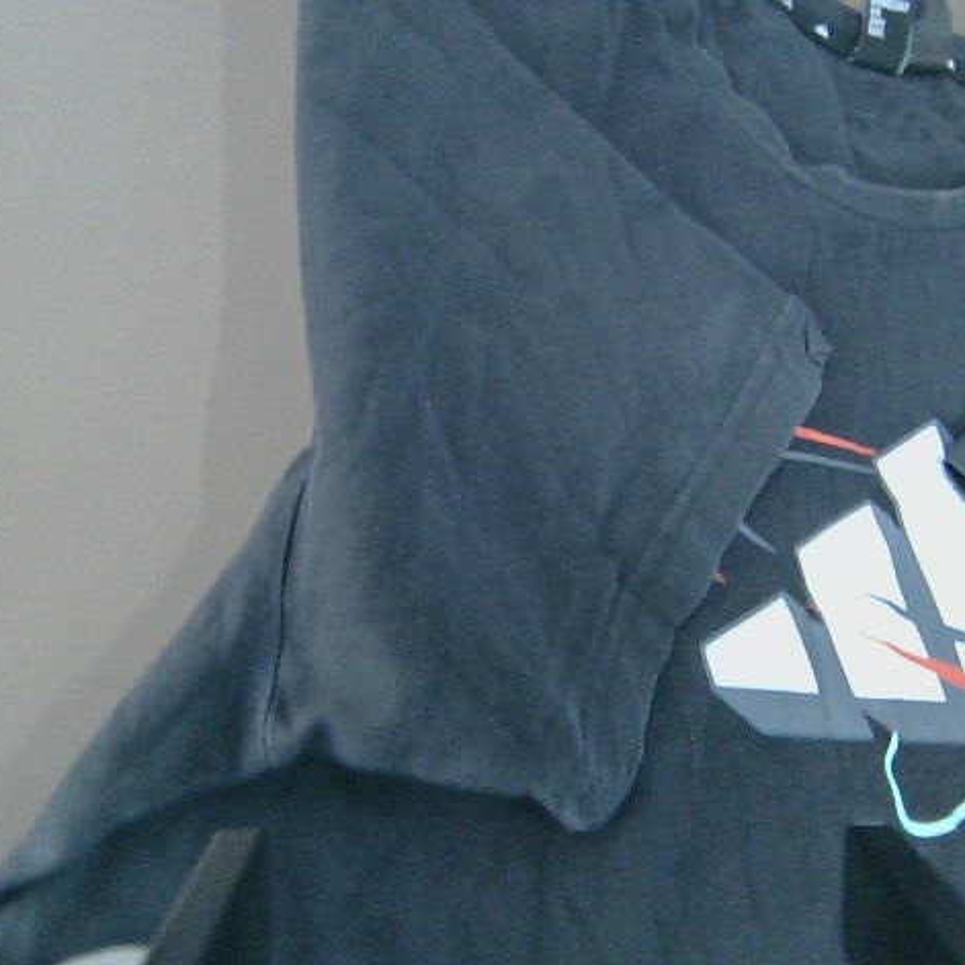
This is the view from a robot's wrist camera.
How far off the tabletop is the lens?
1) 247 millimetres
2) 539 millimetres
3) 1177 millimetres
1) 247 millimetres
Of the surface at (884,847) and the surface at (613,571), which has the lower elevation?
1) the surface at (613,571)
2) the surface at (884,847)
1) the surface at (613,571)
